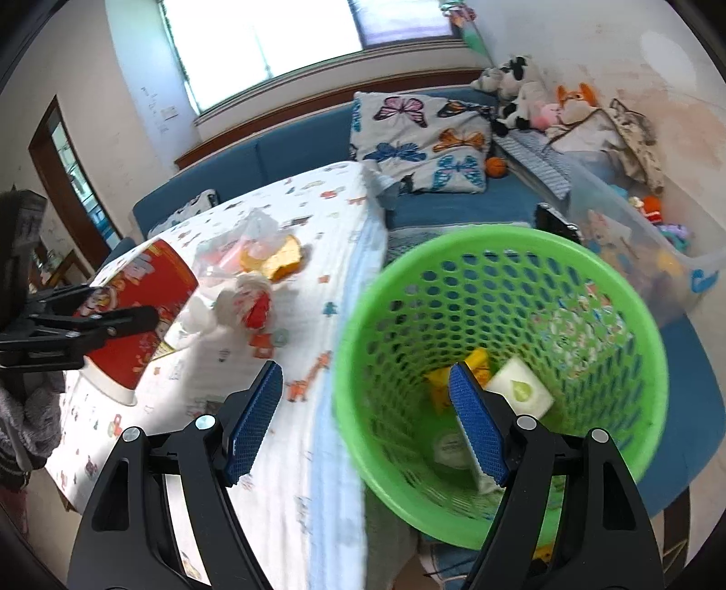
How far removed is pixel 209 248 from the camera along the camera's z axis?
1.055 feet

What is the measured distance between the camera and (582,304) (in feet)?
0.715

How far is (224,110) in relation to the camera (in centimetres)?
154.1

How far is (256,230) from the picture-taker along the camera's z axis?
32.9 centimetres

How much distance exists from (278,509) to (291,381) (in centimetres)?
10.0

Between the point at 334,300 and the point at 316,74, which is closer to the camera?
the point at 334,300

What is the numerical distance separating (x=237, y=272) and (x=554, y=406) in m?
0.446

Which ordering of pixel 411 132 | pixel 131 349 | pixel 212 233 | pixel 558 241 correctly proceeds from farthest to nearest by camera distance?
1. pixel 411 132
2. pixel 212 233
3. pixel 558 241
4. pixel 131 349

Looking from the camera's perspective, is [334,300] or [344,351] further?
[334,300]

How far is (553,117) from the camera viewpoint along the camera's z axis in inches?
25.56

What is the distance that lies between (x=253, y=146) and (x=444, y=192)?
3.008 feet

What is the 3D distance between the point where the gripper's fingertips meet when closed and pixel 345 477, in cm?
8.0

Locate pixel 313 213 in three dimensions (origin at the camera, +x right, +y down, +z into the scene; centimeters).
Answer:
(-7.8, -11.8, 40.0)

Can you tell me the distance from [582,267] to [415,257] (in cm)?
16.6

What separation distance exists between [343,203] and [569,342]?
351 mm

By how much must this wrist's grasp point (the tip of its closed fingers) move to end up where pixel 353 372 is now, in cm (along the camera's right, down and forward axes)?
(-1.0, 2.0, 6.4)

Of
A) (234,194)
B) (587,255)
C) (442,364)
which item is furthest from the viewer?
(234,194)

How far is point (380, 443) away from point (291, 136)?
1.301m

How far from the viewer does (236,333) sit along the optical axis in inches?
10.13

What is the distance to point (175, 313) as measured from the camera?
170 mm

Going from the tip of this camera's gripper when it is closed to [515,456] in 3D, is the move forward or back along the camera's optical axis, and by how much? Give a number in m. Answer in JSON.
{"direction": "back", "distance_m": 0.069}

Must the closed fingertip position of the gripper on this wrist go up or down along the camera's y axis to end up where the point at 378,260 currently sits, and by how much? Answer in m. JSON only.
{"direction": "up", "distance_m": 0.069}

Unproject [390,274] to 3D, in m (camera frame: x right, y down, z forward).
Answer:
(0.022, -0.016, 0.242)

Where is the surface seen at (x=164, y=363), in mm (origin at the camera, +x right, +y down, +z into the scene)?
(-234, 82, 255)

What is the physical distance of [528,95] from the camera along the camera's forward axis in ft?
2.373

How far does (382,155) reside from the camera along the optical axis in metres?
1.017
